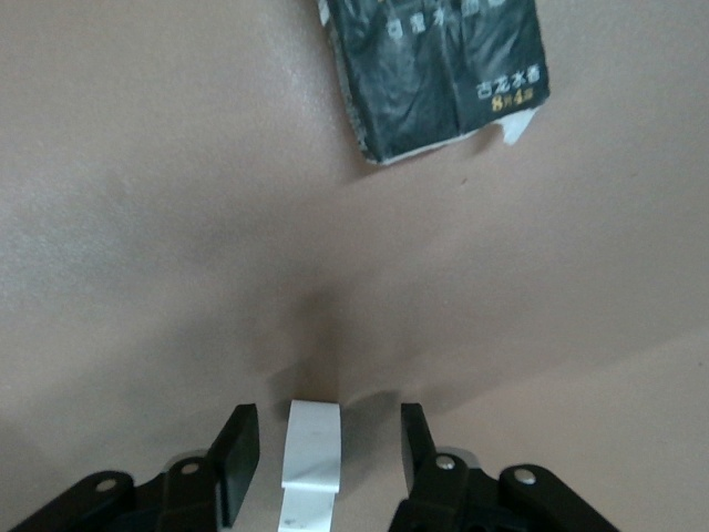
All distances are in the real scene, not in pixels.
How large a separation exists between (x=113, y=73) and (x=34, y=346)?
3.88 inches

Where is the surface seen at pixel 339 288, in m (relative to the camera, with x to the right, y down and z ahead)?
(-0.006, 0.007, 0.150)

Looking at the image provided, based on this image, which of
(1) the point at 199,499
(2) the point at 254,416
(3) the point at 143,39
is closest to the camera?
(1) the point at 199,499

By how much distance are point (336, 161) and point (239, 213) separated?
0.118 ft

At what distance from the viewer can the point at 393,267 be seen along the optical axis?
149 mm

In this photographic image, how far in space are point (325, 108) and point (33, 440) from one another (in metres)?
0.16

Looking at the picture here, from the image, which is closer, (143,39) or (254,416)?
(143,39)

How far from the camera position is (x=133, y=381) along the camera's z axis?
0.514 feet

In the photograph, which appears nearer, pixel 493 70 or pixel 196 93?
pixel 493 70

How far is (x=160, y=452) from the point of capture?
166mm

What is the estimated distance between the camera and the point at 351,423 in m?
0.17

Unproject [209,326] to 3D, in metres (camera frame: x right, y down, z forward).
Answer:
(-0.052, 0.021, 0.152)

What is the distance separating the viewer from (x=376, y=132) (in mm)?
108

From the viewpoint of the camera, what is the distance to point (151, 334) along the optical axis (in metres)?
0.15

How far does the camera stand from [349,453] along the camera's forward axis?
171 mm

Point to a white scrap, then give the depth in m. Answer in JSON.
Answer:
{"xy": [312, 449], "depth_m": 0.139}

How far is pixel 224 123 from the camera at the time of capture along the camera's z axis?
13.2 cm

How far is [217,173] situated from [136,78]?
3.5cm
